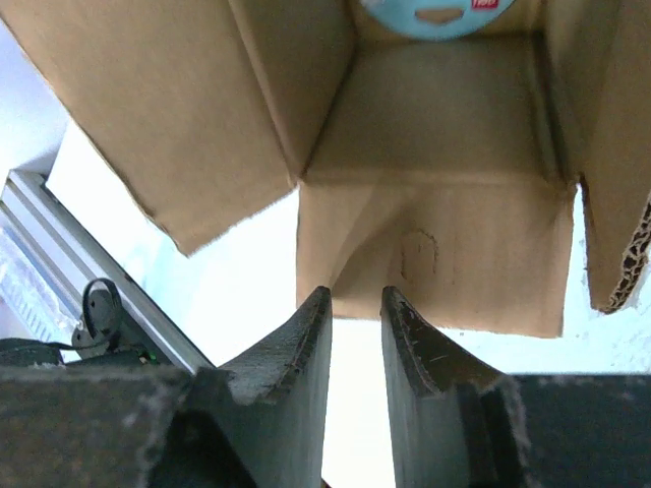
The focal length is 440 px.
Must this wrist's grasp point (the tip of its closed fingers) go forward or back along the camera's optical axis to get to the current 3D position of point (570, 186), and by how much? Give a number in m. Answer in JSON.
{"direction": "back", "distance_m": 0.019}

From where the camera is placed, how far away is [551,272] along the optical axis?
0.133m

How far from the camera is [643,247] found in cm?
8.9

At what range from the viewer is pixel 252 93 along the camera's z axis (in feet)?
0.414

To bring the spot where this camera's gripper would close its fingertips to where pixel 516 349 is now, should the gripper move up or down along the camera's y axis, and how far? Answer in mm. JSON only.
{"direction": "down", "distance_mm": 43}

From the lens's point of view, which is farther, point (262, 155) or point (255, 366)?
point (262, 155)

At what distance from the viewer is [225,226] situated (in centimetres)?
14.5

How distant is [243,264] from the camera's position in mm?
353

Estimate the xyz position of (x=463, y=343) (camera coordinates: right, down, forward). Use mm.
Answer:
(85, 61, 264)

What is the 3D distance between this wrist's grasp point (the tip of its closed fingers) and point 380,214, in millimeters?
30

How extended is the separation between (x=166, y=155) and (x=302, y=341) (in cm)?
6.1

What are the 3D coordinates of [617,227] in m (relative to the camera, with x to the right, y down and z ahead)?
(0.067, -0.004, 0.095)

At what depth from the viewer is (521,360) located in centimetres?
24.6

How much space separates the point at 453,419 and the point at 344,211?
4.48 inches

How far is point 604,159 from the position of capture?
0.104 m

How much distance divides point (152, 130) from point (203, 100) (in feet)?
0.051

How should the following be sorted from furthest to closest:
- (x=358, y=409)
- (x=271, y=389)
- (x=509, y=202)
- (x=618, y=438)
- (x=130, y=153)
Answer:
(x=358, y=409) > (x=509, y=202) > (x=130, y=153) > (x=271, y=389) > (x=618, y=438)

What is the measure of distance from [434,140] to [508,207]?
35 millimetres

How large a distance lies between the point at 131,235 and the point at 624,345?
399 millimetres

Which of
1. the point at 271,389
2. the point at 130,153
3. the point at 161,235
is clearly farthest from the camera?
the point at 161,235

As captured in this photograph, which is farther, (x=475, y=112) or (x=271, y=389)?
(x=475, y=112)

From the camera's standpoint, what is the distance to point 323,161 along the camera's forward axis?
0.514 ft

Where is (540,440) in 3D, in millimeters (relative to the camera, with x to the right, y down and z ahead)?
(16, 14, 31)

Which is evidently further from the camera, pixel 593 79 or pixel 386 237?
pixel 386 237

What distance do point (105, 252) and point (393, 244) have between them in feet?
1.248

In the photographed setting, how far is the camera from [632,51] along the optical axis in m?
0.086

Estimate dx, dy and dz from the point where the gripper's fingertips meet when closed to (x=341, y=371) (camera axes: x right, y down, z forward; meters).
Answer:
(0.001, 0.071, 0.158)
